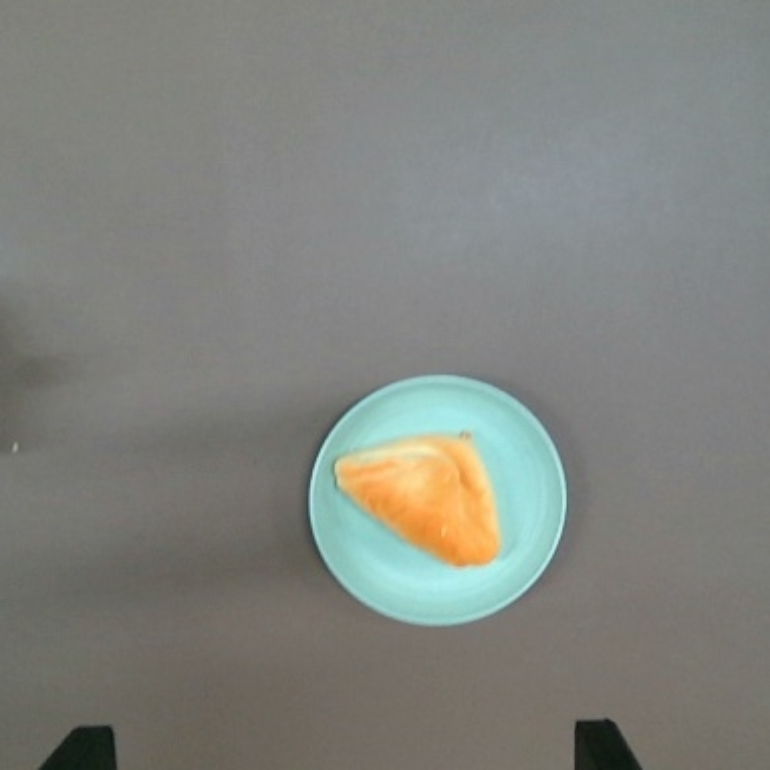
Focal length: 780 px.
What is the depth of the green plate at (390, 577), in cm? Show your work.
Real span ≈ 20.3 cm
Edge pixels: (309, 499), (565, 499)
Span in the image = 565 − 309 = 256 px
Distance = focal length × real span ÷ span in the image = 780 × 20.3 ÷ 256 = 61.9 cm
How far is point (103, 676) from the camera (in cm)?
66.3
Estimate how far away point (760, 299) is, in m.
0.596
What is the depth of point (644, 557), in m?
0.638
